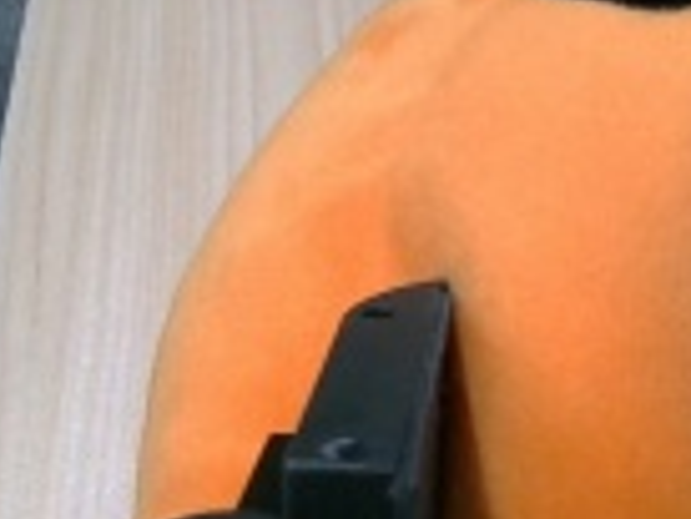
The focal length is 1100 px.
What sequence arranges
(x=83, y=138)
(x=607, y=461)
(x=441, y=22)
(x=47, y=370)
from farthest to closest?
(x=83, y=138)
(x=47, y=370)
(x=441, y=22)
(x=607, y=461)

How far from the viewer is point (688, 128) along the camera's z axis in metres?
0.098

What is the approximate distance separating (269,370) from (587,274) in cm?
3.7

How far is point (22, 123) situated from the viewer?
28.1 centimetres

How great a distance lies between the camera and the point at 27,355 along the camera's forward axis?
231 millimetres

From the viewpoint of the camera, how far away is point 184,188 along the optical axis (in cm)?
25.7

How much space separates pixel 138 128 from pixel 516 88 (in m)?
0.177

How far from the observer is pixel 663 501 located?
0.281ft

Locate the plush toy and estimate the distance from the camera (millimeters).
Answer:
(648, 113), 100 millimeters

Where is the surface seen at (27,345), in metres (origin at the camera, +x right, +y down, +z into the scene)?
(-0.063, 0.018, 0.233)

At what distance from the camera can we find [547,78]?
0.108m

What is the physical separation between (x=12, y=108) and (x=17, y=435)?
9.9cm

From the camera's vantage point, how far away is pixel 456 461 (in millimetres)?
93

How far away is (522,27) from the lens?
0.389 ft

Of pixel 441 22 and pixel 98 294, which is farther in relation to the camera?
pixel 98 294

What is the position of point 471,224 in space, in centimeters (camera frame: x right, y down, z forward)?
(1.2, -0.3, 9.9)

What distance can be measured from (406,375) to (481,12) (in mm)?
63

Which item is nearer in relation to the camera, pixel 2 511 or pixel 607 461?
pixel 607 461
